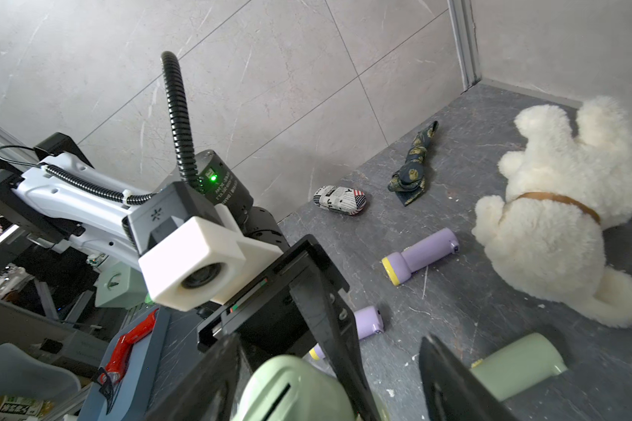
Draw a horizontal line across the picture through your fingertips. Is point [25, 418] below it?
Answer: yes
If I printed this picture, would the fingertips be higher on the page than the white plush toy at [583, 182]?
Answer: no
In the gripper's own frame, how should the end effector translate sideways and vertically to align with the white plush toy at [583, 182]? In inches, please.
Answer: 11.2 in to the right / 0.9 in down
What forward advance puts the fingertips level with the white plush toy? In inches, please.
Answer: 8.1 in
